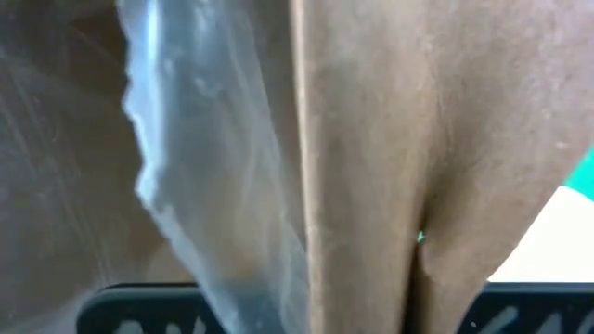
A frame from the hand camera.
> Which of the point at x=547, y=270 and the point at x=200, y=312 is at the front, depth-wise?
Of the point at x=547, y=270 and the point at x=200, y=312, nearest the camera position is the point at x=200, y=312.
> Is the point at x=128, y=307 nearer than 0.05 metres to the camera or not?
Yes
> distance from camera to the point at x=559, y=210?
The range from the camera to the point at x=559, y=210 is 0.390 metres.
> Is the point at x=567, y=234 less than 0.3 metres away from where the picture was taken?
No
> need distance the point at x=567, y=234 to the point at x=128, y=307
The point at x=567, y=234 and the point at x=128, y=307 sit about 0.519 metres from each other.
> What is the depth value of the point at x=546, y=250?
The range from the camera to the point at x=546, y=250 is 0.404 metres.
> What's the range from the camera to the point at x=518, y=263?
The point at x=518, y=263 appears at a camera distance of 0.398 metres.
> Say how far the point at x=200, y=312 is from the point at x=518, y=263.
The straight-line distance between the point at x=200, y=312 and the point at x=518, y=263 is 0.485 metres.
